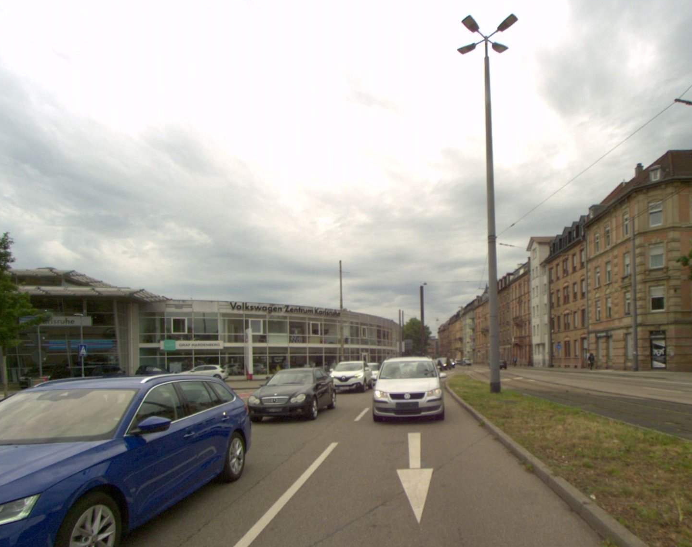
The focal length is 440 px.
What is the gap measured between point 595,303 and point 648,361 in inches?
431

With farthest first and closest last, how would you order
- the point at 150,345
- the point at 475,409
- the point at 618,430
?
the point at 150,345 > the point at 475,409 > the point at 618,430

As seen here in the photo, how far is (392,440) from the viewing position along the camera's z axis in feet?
27.5

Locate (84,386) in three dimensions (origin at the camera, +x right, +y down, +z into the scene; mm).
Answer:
(-19335, 8686, 34955)

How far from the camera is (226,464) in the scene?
5.46m

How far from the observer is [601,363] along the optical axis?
40486mm

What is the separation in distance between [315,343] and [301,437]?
3735 centimetres

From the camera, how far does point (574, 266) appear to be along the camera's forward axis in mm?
48942

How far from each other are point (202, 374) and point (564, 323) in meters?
41.0

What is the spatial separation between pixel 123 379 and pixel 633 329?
4133 cm

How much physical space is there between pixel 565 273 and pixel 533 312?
36.9 ft

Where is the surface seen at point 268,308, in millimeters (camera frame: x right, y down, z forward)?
(-7142, 3562, 43958)

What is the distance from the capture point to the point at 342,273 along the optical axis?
1946 inches

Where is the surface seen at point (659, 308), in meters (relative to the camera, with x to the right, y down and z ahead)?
(29.27, 2.92, 37.37)

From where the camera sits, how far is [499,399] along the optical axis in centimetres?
1414

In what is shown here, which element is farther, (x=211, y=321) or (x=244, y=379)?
(x=211, y=321)

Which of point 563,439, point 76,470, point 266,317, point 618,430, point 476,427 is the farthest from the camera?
point 266,317

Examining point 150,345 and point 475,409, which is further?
point 150,345

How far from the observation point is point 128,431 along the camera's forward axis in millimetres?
4010

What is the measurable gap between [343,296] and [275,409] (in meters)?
38.2

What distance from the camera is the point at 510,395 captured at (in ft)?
49.8

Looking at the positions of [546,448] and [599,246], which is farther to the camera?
[599,246]

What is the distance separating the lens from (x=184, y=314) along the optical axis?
140ft
